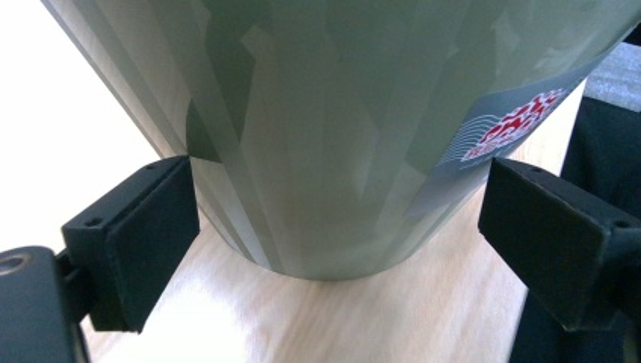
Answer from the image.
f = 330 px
How far away from the viewer does the surface at (281, 59) sit?
2.4 inches
Is it more than 6 inches from the camera to the surface at (416, 215)?
No
What is the depth value of the surface at (346, 189)?
3.8 inches
